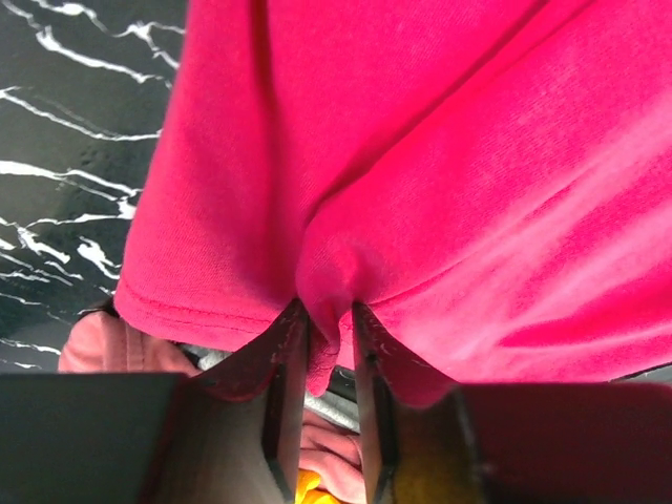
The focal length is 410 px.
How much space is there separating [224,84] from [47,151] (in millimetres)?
62

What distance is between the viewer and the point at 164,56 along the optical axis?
87 mm

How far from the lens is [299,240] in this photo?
11.6 centimetres

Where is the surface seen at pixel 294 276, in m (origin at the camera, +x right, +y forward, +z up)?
(-0.013, 0.127, -0.006)

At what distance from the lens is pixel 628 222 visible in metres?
0.099

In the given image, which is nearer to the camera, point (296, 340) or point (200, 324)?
point (296, 340)

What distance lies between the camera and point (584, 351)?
0.476 feet

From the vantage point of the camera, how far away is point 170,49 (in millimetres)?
86

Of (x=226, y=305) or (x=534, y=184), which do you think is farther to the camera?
(x=226, y=305)

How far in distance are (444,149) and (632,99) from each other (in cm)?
3.4

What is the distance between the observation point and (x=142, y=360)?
0.171 meters

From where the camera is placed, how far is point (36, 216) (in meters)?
0.134

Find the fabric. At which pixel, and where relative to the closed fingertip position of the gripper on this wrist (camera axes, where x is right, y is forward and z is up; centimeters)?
(441, 158), offset (2.4, -6.2, 4.0)

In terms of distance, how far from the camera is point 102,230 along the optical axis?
0.136m

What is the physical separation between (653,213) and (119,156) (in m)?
0.137

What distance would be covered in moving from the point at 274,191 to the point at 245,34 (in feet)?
0.126

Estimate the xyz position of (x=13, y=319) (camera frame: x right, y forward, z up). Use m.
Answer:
(-0.157, 0.196, -0.031)

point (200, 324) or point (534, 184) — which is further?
point (200, 324)
